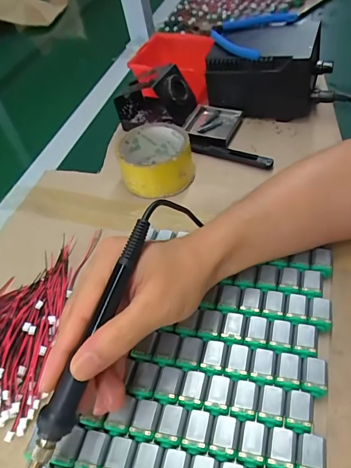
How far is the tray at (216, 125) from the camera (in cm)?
50.8
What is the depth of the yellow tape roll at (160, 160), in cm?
44.6
